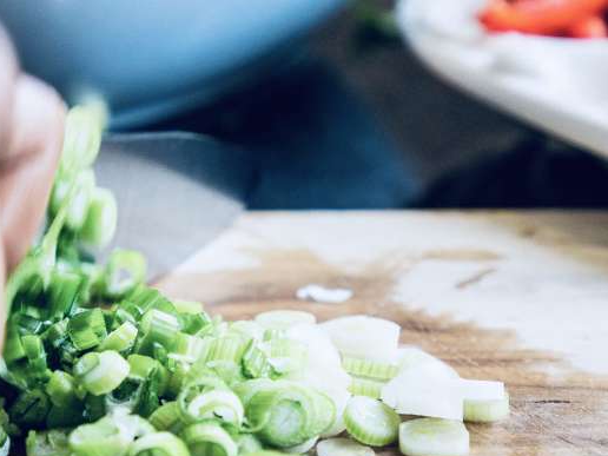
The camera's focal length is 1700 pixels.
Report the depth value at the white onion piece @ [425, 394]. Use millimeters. 333 mm
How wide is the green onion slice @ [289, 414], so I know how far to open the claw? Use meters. 0.017 m
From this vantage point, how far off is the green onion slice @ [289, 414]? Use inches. 12.6 in
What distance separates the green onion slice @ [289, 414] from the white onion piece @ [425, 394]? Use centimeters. 3.0 cm
